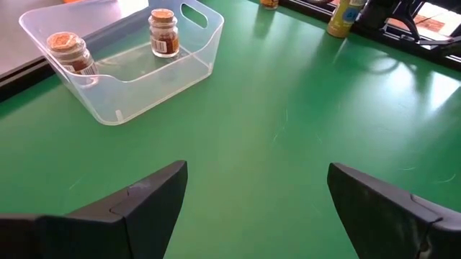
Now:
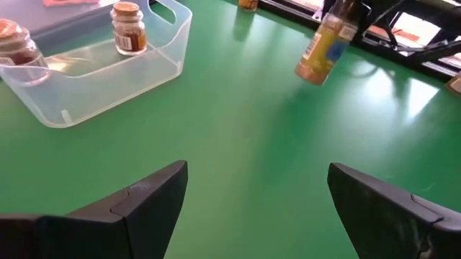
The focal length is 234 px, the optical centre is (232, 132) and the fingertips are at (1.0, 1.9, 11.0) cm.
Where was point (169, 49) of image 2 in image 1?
[202, 53]
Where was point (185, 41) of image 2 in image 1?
[216, 45]
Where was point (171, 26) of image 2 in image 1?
[203, 29]
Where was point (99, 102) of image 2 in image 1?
[143, 102]
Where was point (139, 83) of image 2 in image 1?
[176, 84]
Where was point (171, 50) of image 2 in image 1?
[204, 54]
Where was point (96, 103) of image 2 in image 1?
[141, 103]
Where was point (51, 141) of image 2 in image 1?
[105, 138]
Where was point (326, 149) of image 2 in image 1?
[346, 143]
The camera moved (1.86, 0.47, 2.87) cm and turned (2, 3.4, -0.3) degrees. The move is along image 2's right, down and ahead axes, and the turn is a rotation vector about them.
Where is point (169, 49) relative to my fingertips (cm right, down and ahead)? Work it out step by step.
Same point in image 1: (202, 53)
Lens distortion: small
With the camera's turn undone = (202, 53) rotated by (-2, -3.4, 0.3) degrees = (189, 61)
Disparity in x = 189 − 169 = 20 px
Pixels from centre = 189 − 232 = -43 px
Depth = (focal length × move right − pixels from centre × move ahead) / disparity = (234 × 1.86 − (-43) × 2.87) / 20 = (435.24 − (-123.41)) / 20 = 558.65 / 20 = 27.9 cm
Right of the camera = (x − centre x) × depth / focal length = (169 − 232) × 27.9 / 234 = -7.5 cm
Down from the camera = (y − centre y) × depth / focal length = (49 − 132) × 27.9 / 234 = -9.9 cm
From the fingertips = (right, down, depth) − fingertips = (-7.5, -9.9, 27.9) − (1.0, 1.9, 11.0) = (-8.5, -11.8, 16.9) cm
Would the fingertips close on that exact spot? no
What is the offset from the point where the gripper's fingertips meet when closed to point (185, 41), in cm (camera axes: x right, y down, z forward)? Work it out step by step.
Same point in image 1: (216, 45)
Lens distortion: small
With the camera's turn undone = (216, 45) rotated by (-2, -3.4, 0.3) degrees = (203, 54)
Disparity in x = 203 − 185 = 18 px
Pixels from centre = 203 − 232 = -29 px
Depth = (focal length × move right − pixels from centre × move ahead) / disparity = (234 × 1.86 − (-29) × 2.87) / 18 = (435.24 − (-83.23)) / 18 = 518.47 / 18 = 28.8 cm
Right of the camera = (x − centre x) × depth / focal length = (185 − 232) × 28.8 / 234 = -5.8 cm
Down from the camera = (y − centre y) × depth / focal length = (41 − 132) × 28.8 / 234 = -11.2 cm
From the fingertips = (right, down, depth) − fingertips = (-5.8, -11.2, 28.8) − (1.0, 1.9, 11.0) = (-6.8, -13.1, 17.8) cm
Would the fingertips close on that exact spot? no
